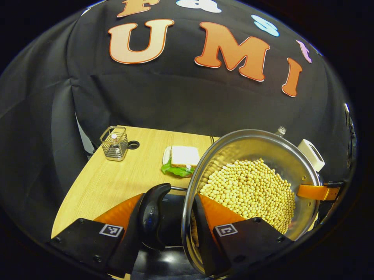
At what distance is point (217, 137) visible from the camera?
24.06 inches

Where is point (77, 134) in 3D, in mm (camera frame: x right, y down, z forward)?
(-632, -43, 514)

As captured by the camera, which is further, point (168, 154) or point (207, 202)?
point (168, 154)

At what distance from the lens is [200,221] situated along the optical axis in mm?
82

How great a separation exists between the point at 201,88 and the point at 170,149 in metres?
0.315

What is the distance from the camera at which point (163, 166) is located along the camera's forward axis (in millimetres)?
366

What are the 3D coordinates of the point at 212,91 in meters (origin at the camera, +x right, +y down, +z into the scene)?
(0.117, -0.236, 0.489)

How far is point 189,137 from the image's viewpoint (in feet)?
1.860

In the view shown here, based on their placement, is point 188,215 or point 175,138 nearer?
point 188,215

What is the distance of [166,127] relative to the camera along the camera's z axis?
61.7 cm

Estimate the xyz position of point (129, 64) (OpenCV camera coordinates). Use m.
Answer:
(-0.228, -0.369, 0.391)

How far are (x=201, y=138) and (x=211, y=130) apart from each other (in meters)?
0.093

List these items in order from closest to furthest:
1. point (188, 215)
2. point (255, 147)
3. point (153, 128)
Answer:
point (188, 215)
point (255, 147)
point (153, 128)

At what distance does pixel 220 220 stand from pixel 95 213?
30.8cm

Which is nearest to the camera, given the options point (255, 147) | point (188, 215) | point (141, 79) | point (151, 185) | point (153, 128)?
point (188, 215)

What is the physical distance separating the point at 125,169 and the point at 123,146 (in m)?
0.080

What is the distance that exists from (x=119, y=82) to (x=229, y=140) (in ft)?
1.799

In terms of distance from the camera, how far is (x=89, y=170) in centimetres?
29.4

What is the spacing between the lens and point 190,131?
63.0cm

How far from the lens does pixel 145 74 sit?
42.9 cm

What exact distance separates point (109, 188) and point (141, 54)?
566mm

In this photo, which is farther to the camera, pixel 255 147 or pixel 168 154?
pixel 168 154

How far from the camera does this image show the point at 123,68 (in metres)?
0.398
